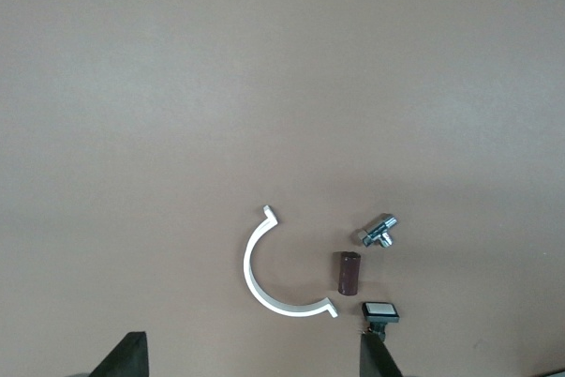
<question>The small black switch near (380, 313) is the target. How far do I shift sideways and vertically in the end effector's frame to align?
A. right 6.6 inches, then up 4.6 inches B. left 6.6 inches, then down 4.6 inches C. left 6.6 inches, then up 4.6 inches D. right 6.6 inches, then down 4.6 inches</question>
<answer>D</answer>
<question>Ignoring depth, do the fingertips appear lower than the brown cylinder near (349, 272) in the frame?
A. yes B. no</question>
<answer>A</answer>
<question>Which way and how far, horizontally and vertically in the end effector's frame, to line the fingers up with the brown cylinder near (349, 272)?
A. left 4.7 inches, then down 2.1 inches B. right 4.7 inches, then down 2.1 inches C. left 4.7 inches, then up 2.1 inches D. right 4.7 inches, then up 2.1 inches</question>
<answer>B</answer>
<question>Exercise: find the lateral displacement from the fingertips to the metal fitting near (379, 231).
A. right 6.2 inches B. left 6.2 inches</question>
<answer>A</answer>
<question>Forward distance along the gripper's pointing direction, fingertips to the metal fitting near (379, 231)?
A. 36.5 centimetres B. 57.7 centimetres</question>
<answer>A</answer>
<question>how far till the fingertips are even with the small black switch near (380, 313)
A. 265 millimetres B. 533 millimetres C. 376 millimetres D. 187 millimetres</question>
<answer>C</answer>
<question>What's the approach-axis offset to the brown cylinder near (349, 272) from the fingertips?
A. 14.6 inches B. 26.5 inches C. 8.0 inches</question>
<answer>A</answer>
